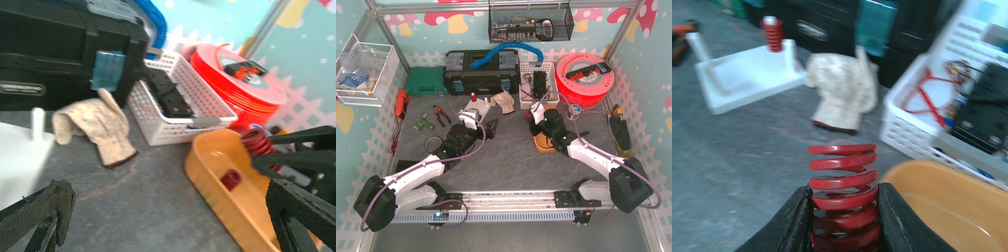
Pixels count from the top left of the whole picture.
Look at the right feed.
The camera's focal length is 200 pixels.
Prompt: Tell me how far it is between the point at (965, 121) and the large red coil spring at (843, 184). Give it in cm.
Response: 26.9 centimeters

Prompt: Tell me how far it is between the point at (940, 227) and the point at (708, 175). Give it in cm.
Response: 28.2 centimeters

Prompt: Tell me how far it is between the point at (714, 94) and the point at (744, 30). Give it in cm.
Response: 20.5 centimeters

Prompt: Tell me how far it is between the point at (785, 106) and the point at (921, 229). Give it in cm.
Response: 29.1 centimeters

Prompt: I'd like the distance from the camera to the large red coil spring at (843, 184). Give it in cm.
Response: 8.2 centimeters

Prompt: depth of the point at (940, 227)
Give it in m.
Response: 0.227 meters

